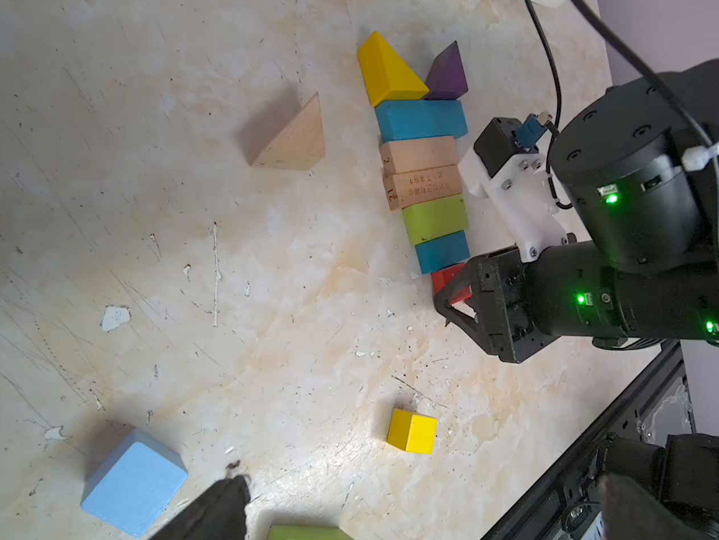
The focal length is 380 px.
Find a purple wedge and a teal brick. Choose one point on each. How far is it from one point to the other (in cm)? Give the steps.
Purple wedge: at (448, 72), depth: about 32.3 cm
Teal brick: at (420, 119), depth: about 31.7 cm
Offset in the image plane: about 4.7 cm
Depth offset = 32.3 - 31.7 = 0.6 cm
Distance = sqrt(offset in the image plane^2 + depth offset^2) = sqrt(4.7^2 + 0.6^2) = 4.7 cm
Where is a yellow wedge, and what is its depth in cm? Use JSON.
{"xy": [388, 72], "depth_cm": 28.3}
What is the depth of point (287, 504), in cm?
24.3
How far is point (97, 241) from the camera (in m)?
0.19
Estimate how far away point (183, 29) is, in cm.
22.6
